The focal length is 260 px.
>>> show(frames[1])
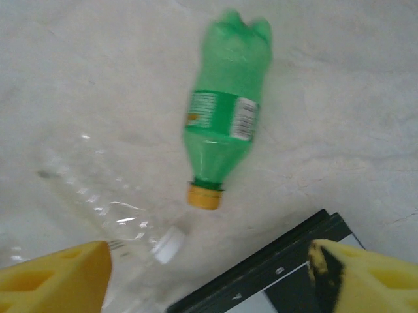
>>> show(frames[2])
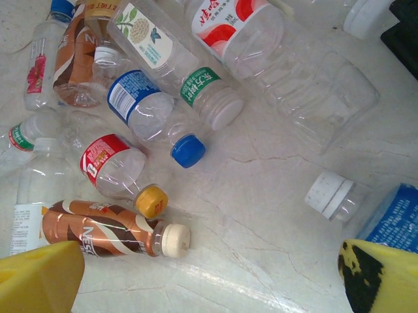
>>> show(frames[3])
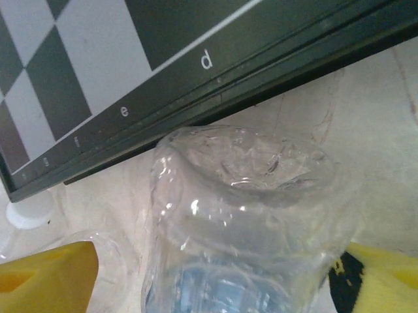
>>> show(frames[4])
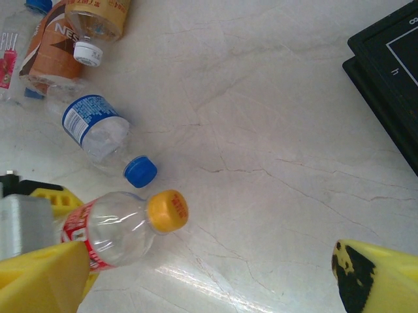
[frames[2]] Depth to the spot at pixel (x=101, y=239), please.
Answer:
255 millimetres.
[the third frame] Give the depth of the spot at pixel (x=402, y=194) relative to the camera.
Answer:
86 millimetres.
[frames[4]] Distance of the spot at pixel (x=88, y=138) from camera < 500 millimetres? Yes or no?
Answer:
Yes.
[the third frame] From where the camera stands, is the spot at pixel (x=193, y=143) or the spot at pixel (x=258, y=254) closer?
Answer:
The spot at pixel (x=258, y=254).
